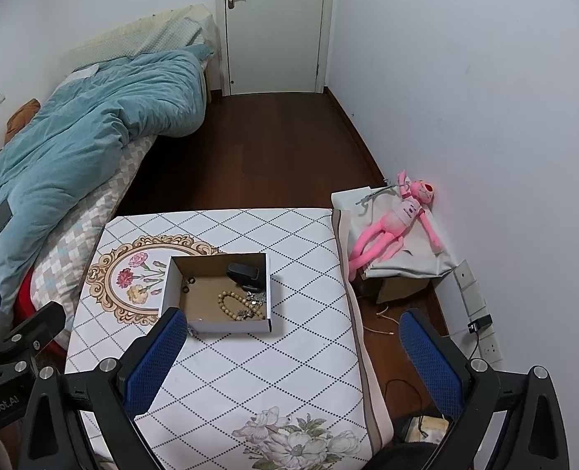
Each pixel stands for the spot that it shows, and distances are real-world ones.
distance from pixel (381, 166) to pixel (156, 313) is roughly 1.235 meters
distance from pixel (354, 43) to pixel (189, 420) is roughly 1.911 meters
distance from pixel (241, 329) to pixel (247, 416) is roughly 0.149 meters
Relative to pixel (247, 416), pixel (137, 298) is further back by 0.113 meters.
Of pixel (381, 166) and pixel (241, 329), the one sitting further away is pixel (381, 166).
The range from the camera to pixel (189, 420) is 0.309 meters.
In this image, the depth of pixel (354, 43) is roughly 1.277 meters.
